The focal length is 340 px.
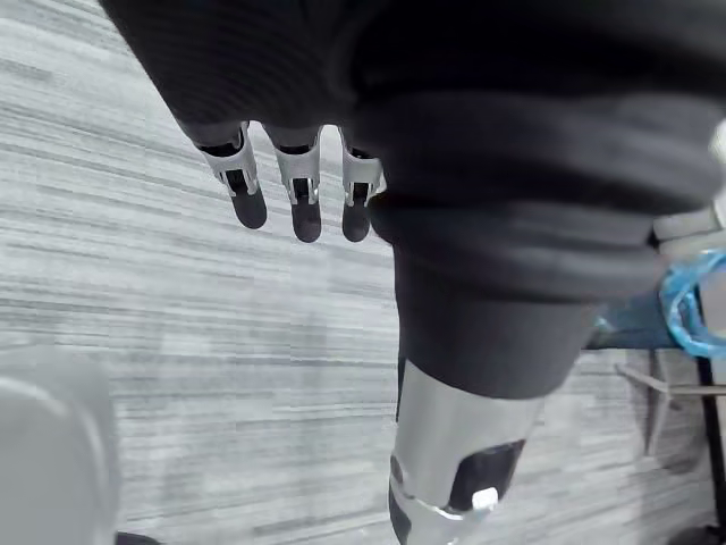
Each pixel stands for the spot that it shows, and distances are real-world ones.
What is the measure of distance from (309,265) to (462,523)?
24.04 inches

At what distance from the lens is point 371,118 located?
0.208 ft

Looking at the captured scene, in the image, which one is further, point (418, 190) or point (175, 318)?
point (175, 318)

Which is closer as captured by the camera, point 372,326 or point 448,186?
point 448,186

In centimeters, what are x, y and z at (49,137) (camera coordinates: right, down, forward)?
(-46.7, -20.9, 49.7)

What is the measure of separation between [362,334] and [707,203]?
669mm

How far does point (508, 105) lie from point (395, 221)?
0.027 m

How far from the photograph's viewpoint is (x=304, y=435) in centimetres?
61.9

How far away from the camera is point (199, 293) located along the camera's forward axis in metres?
0.565

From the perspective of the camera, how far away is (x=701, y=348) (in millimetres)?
886

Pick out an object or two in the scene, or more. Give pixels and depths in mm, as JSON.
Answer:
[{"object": "bin", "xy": [694, 312], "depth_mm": 934}]

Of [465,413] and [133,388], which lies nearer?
[465,413]

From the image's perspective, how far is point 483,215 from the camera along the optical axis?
6.1cm

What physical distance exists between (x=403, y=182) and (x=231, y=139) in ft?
0.263

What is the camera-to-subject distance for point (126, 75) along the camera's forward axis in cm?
56.2

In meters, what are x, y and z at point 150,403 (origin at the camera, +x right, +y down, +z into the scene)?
(-0.324, 0.177, 0.505)

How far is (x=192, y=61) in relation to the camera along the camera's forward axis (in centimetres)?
7.3

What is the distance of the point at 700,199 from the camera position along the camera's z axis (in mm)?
60
